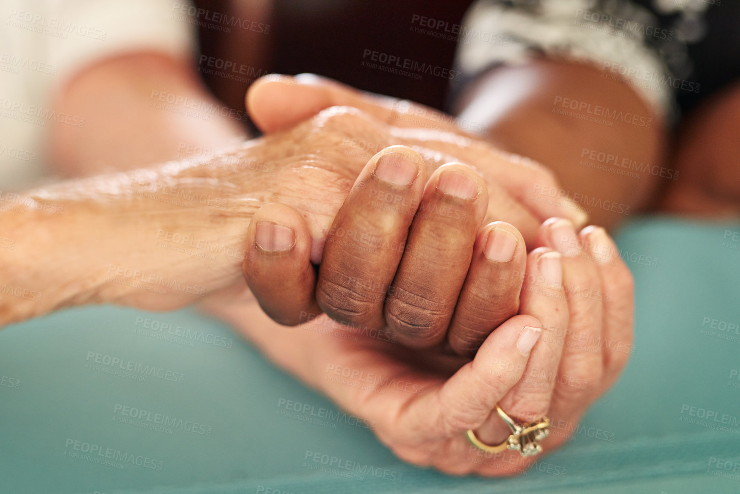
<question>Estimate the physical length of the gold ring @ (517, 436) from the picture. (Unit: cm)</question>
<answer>2.0 cm.</answer>
